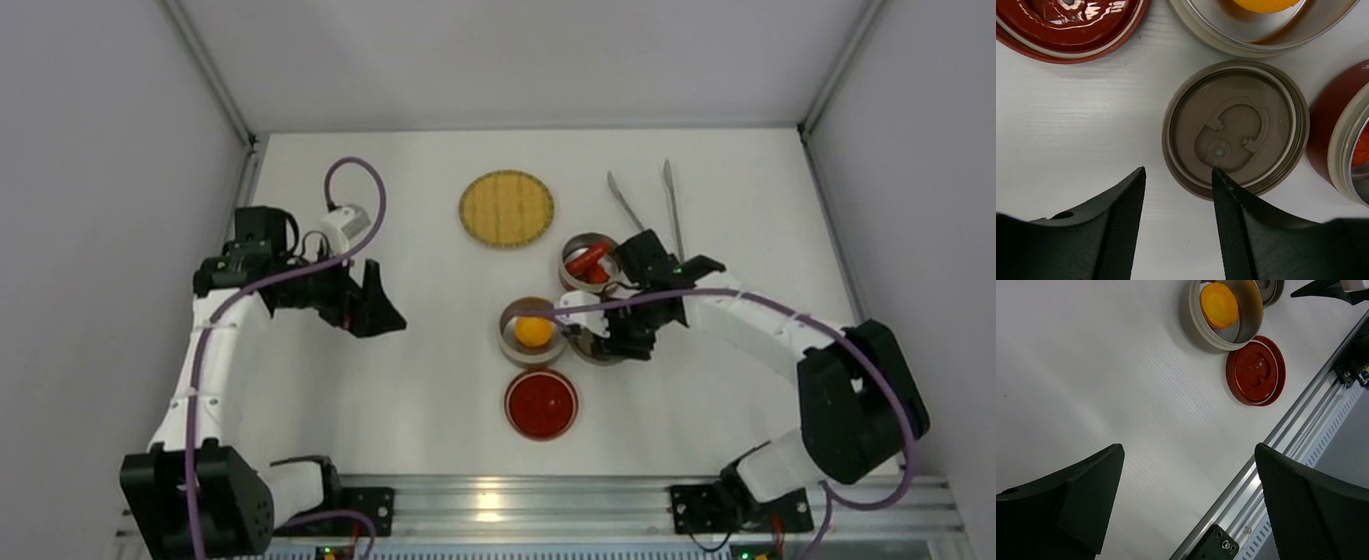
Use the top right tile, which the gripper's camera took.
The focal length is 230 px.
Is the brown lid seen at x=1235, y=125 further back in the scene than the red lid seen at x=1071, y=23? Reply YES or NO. YES
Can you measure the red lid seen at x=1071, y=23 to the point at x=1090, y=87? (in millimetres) Close to 43 millimeters.
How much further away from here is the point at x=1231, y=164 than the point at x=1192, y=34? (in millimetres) Looks like 35 millimeters.
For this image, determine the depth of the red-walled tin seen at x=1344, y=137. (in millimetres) About 156 millimeters.
